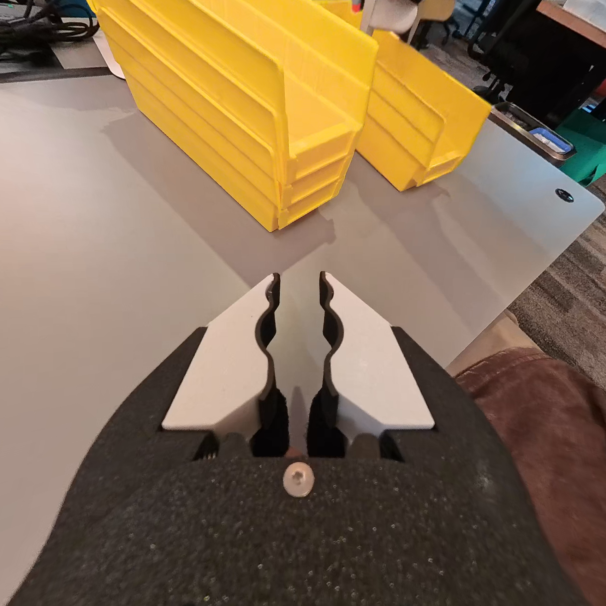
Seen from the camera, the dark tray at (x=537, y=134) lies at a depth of 1178 millimeters.
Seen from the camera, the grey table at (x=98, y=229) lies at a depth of 247 millimeters.
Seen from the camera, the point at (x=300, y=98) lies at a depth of 257 millimeters.
